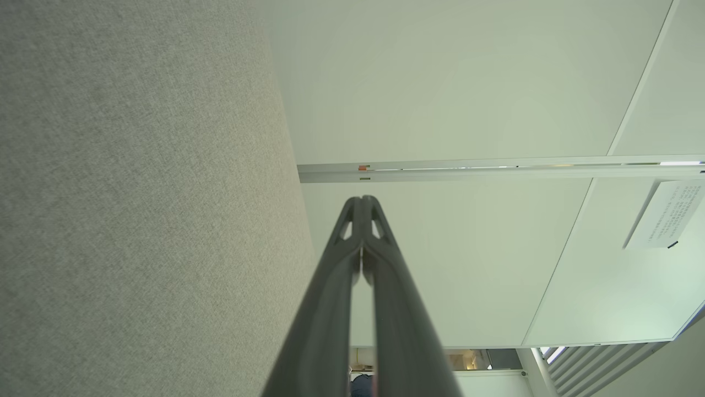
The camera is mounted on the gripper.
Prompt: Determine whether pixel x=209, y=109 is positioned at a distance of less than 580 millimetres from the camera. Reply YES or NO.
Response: YES

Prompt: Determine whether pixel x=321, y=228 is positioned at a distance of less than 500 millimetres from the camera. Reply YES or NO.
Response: NO

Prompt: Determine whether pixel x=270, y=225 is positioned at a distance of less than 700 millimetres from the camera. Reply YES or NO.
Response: YES

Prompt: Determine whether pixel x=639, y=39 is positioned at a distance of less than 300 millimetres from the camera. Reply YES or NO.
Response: NO

